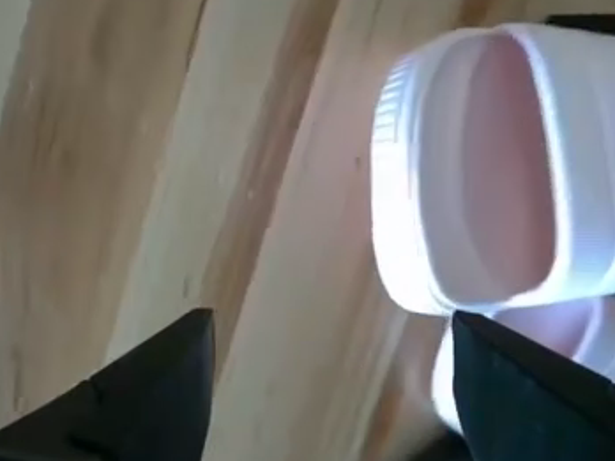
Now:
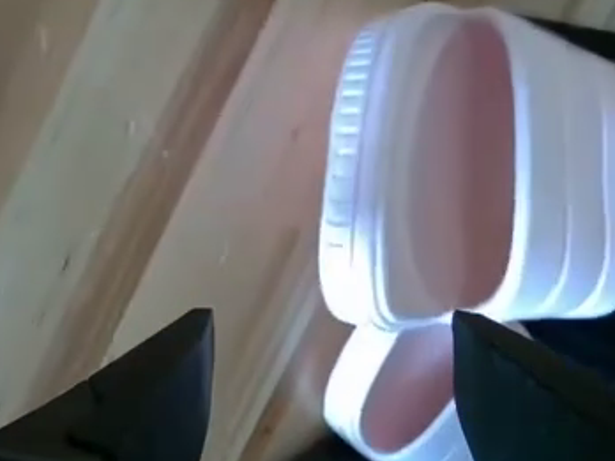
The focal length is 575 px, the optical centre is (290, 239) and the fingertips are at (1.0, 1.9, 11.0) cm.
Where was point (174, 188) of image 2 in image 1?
[261, 220]
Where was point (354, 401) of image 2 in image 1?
[450, 396]
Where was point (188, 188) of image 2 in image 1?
[273, 219]
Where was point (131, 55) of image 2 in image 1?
[211, 123]
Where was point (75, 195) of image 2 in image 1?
[185, 236]
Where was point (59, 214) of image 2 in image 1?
[175, 253]
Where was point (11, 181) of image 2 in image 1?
[138, 231]
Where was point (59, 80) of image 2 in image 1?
[160, 153]
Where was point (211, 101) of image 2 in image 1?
[280, 147]
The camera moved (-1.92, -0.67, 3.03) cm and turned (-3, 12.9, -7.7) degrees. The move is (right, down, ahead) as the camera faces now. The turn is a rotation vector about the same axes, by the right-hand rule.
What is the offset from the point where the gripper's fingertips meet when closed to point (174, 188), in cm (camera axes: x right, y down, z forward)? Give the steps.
In image 1: (261, 220)
Lens distortion: small
With the camera's turn undone = (261, 220) rotated by (3, -12.9, 7.7) degrees = (133, 176)
Shift in x = 133 − 174 = -41 px
Pixels from centre = 133 − 290 = -157 px
Depth = (focal length × move right − pixels from centre × move ahead) ÷ shift = (575 × (-1.92) − (-157) × 3.03) ÷ (-41) = (-1104 − (-475.71)) ÷ (-41) = -628.29 ÷ (-41) = 15.3 cm
Right of the camera = (x − centre x) × depth ÷ focal length = (174 − 290) × 15.3 ÷ 575 = -3.1 cm
Down from the camera = (y − centre y) × depth ÷ focal length = (188 − 239) × 15.3 ÷ 575 = -1.4 cm
From the fingertips = (right, down, depth) − fingertips = (-3.1, -1.4, 15.3) − (1.0, 1.9, 11.0) = (-4.1, -3.3, 4.3) cm
Between the fingers? no
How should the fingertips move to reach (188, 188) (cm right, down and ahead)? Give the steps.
In image 1: (273, 219)
Lens distortion: small
With the camera's turn undone = (273, 219) rotated by (3, -12.9, 7.7) degrees = (145, 176)
Shift in x = 145 − 188 = -43 px
Pixels from centre = 145 − 290 = -145 px
Depth = (focal length × move right − pixels from centre × move ahead) ÷ shift = (575 × (-1.92) − (-145) × 3.03) ÷ (-43) = (-1104 − (-439.35)) ÷ (-43) = -664.65 ÷ (-43) = 15.5 cm
Right of the camera = (x − centre x) × depth ÷ focal length = (188 − 290) × 15.5 ÷ 575 = -2.7 cm
Down from the camera = (y − centre y) × depth ÷ focal length = (188 − 239) × 15.5 ÷ 575 = -1.4 cm
From the fingertips = (right, down, depth) − fingertips = (-2.7, -1.4, 15.5) − (1.0, 1.9, 11.0) = (-3.7, -3.3, 4.5) cm
Between the fingers? no
